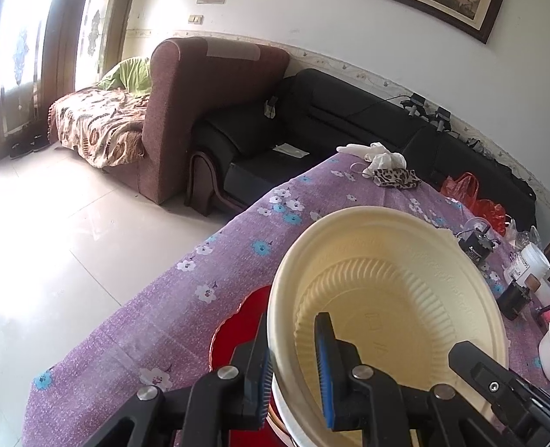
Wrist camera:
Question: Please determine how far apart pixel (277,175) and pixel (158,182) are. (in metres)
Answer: 0.648 m

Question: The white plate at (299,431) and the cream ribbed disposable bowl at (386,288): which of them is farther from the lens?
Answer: The cream ribbed disposable bowl is more distant.

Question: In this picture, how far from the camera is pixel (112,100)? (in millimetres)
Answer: Its depth is about 1622 mm.

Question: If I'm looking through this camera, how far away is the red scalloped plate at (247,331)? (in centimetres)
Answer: I'd estimate 18.5 cm.

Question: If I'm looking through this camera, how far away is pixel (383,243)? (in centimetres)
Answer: Depth: 16.0 cm.

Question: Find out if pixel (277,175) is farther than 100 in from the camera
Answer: No

